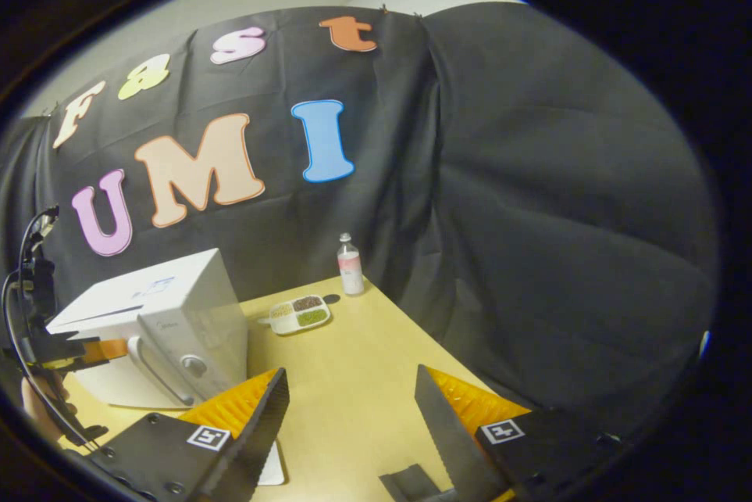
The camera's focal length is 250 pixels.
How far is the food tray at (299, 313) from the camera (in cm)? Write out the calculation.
True size ≈ 17.3 cm
Opposite edges: (267, 323), (328, 307)
Size in pixels = √((328 − 267)² + (323 − 307)²) = 63 px
Depth = focal length × true size / size in pixels = 250 × 17.3 / 63 = 68.7 cm
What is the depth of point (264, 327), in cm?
63.3
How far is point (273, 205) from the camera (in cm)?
70.0
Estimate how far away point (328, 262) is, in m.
0.821
